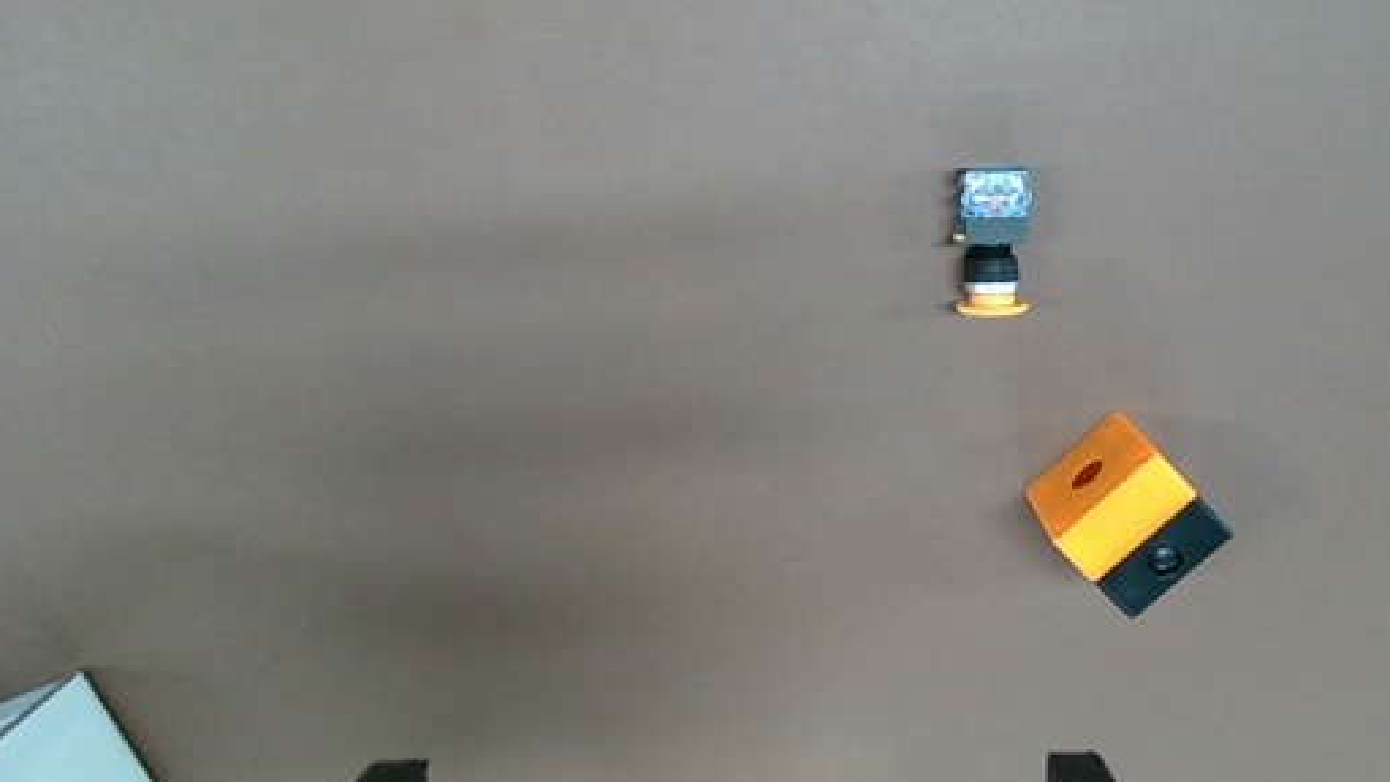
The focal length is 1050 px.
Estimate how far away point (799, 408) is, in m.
0.61
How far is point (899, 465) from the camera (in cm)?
61.8
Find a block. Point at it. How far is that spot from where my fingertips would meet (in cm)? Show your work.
Where the fingertips would meet: pixel (738, 775), depth ≈ 16.4 cm
Block: pixel (1117, 509), depth ≈ 54.7 cm
Ahead = object depth - fingertip depth = 54.7 - 16.4 = 38.3 cm
Right of the fingertips ≈ 17.2 cm
Down from the fingertips ≈ 0.1 cm
Distance = √(ahead² + right² + down²) = √(38.3² + 17.2² + 0.1²) = 42.0 cm
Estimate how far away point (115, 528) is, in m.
0.62
